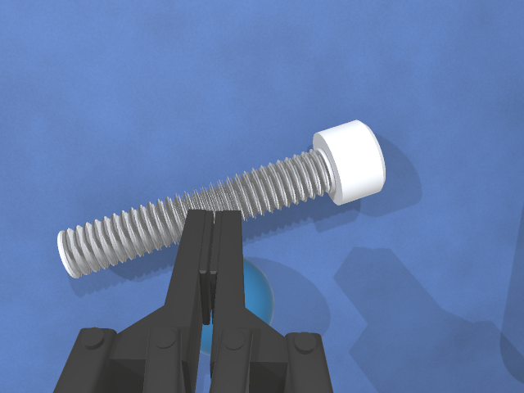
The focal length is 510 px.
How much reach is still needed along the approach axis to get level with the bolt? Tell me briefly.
5.1 cm along the approach axis.

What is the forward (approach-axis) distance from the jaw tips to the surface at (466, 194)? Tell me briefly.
About 7.8 cm along the axis.

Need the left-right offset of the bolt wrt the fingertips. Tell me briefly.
3.5 cm right or so.

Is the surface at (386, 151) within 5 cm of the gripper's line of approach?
No.

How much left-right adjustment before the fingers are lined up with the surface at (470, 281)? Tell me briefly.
Something like 11.9 cm right.

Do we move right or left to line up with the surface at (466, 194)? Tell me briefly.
The surface at (466, 194)? right.

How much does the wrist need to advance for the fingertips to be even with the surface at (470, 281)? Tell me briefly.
Around 6.1 cm forward.

